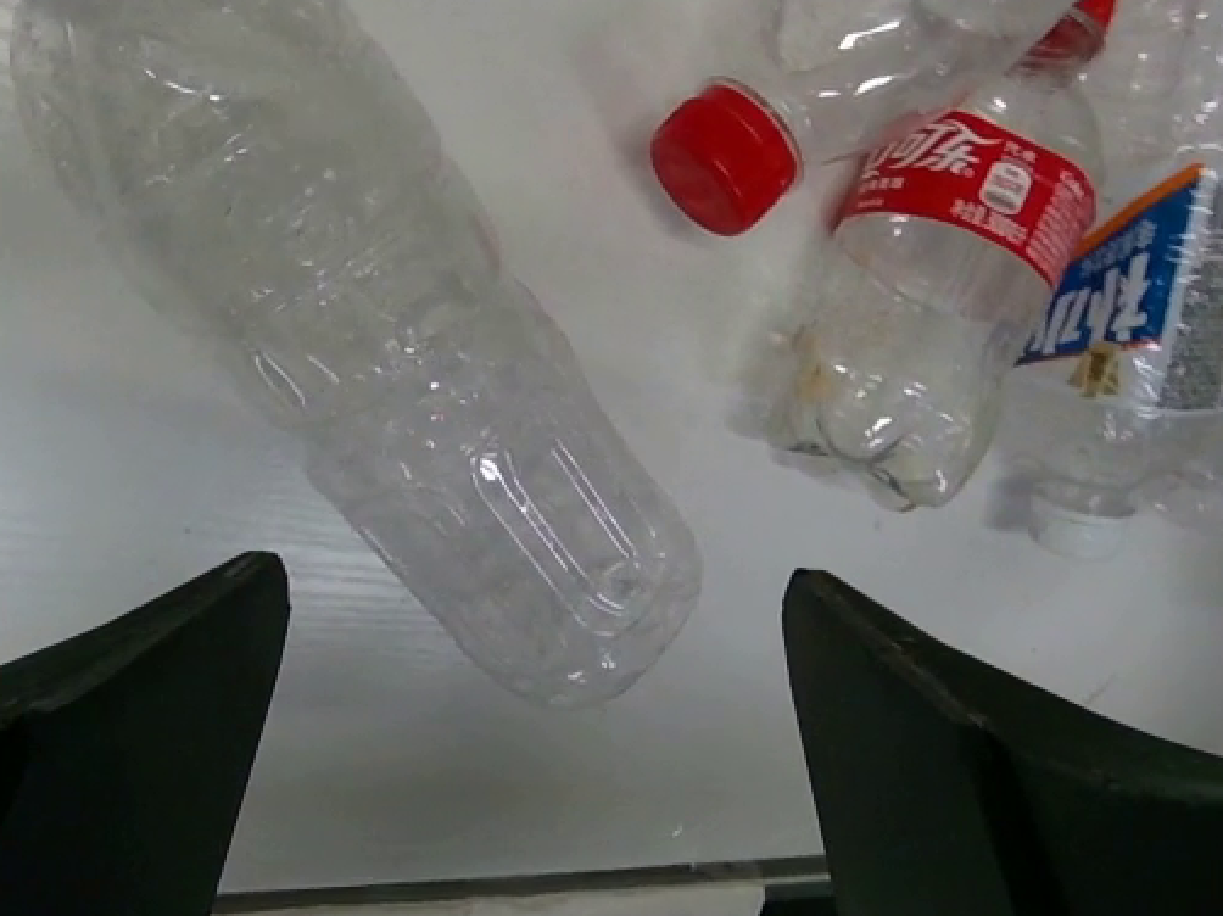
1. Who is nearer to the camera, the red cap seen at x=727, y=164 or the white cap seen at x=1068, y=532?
The red cap is nearer the lens.
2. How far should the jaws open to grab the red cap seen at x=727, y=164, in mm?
Just about 30 mm.
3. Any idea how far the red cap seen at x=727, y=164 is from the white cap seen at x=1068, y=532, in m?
Somewhere around 0.223 m.
